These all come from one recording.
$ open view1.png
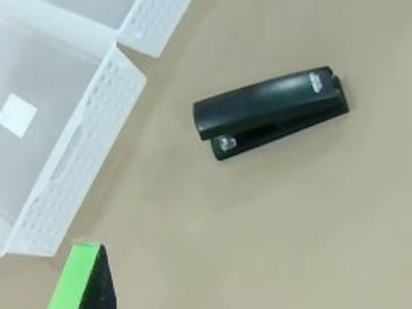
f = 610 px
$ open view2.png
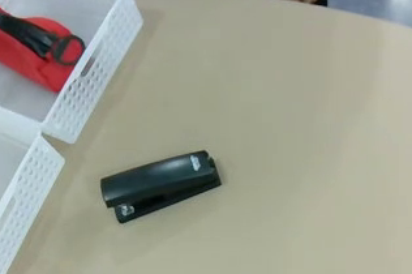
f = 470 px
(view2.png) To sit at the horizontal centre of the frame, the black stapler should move right.
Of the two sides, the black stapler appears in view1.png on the right.
